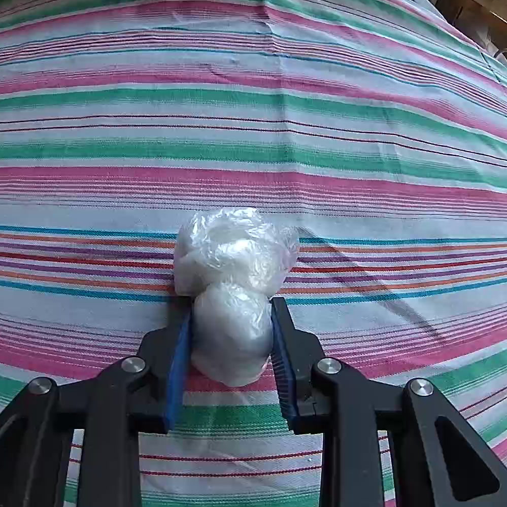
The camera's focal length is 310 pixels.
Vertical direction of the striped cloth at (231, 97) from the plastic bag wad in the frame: up
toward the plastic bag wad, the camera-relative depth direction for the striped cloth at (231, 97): closer
